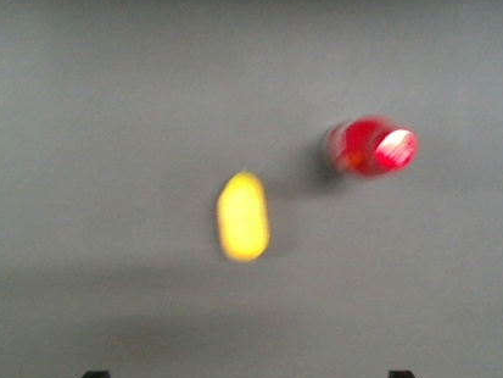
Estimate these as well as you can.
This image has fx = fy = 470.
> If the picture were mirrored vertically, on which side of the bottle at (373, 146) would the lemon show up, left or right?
left
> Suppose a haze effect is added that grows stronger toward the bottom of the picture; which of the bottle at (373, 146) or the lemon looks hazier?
the lemon
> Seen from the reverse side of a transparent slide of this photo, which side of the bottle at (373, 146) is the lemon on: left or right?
right
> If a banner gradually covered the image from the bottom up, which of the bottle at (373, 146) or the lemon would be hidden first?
the lemon
